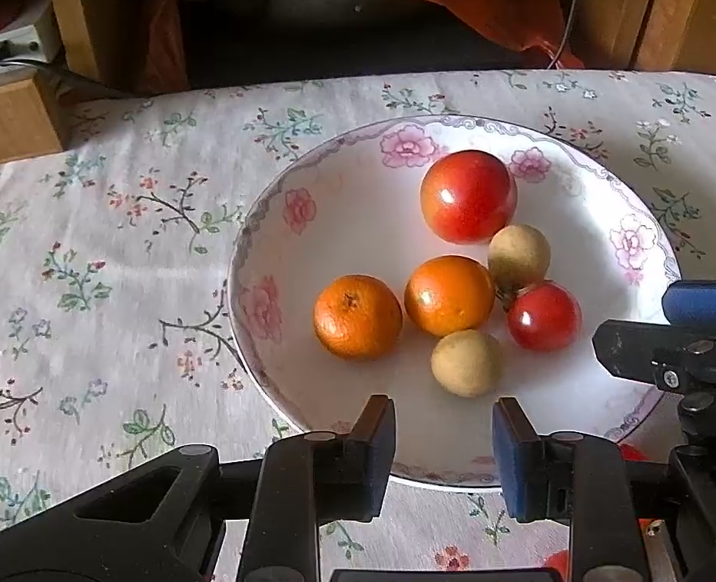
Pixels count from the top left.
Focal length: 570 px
What's the camera depth reading for the spot at 151,48 (millimetres)? -> Approx. 363 millimetres.
Tell me how far into the scene the white floral plate at pixel 342,237 sits, measured from the camera. I need it in millimetres. -> Approx. 264 millimetres.
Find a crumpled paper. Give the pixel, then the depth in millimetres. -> Not in this picture.
Which of the spot at 22,380 and the spot at 582,567 is at the greater distance from the camera? -> The spot at 22,380.
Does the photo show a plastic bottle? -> No.
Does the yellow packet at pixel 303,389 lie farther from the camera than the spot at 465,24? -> Yellow packet not visible.
Estimate the camera's range to the flowered cloth at pixel 65,260. I need it in millimetres. -> Approx. 275 millimetres.
